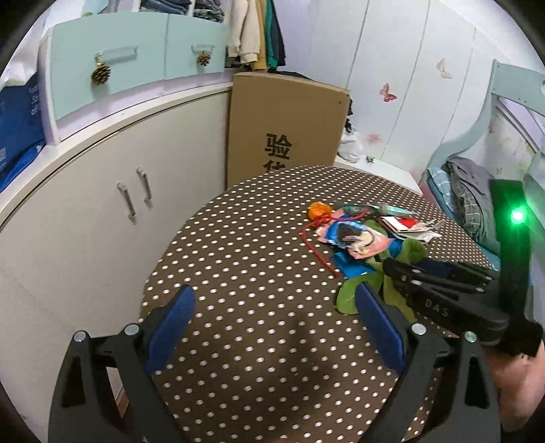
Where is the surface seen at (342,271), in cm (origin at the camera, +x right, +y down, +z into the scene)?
(7.2, 4.6, 20.8)

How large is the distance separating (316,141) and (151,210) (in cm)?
61.1

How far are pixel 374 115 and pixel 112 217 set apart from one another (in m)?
1.494

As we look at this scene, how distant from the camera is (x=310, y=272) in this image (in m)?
0.204

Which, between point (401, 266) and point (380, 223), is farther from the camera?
point (380, 223)

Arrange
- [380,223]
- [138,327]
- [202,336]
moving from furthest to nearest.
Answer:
1. [380,223]
2. [202,336]
3. [138,327]

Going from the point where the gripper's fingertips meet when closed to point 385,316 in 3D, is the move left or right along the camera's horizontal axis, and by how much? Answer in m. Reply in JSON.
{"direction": "right", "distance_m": 0.050}

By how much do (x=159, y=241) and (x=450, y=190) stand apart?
1.609 metres

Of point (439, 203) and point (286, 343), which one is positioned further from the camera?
point (439, 203)

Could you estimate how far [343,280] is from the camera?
0.661ft

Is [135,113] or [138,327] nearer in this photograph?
[138,327]

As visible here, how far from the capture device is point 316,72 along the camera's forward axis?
3.460 ft

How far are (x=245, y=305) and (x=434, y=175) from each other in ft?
5.228

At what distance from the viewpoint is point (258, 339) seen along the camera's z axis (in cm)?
15.0

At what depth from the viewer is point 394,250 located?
0.673ft

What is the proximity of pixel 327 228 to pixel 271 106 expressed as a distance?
2.051ft

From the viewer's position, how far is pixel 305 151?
769 millimetres

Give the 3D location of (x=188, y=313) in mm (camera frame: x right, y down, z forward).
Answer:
(-46, 46, 100)

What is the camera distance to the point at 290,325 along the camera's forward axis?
6.38 inches

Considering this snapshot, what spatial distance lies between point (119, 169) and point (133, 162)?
47 millimetres

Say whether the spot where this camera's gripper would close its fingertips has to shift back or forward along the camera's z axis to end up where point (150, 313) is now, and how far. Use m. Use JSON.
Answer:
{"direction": "back", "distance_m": 0.052}

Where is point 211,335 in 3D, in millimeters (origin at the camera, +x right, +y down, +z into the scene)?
(-49, 85, 146)

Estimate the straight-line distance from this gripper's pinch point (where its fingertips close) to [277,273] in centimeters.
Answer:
6.8

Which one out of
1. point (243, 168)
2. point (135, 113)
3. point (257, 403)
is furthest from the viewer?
point (243, 168)

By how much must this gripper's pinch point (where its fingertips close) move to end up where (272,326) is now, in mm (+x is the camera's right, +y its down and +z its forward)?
(-1, 47, 29)

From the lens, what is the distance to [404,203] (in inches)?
13.14

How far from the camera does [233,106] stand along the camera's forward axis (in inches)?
27.66
